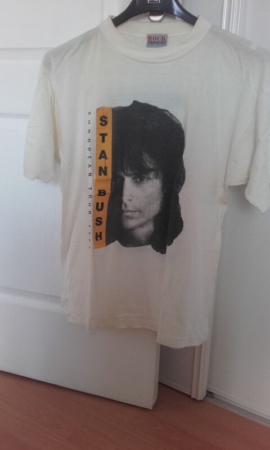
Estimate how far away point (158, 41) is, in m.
0.749
